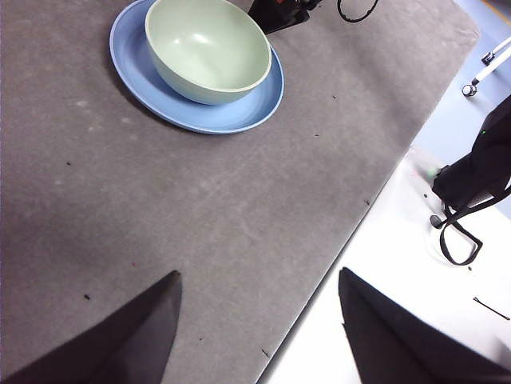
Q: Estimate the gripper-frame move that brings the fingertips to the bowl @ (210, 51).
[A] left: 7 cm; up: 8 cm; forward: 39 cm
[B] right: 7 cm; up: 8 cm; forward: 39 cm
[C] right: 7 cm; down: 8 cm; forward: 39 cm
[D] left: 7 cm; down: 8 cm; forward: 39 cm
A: A
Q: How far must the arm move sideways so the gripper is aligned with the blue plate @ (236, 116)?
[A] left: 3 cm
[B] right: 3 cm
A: A
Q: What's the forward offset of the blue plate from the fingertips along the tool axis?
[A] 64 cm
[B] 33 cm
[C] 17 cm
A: B
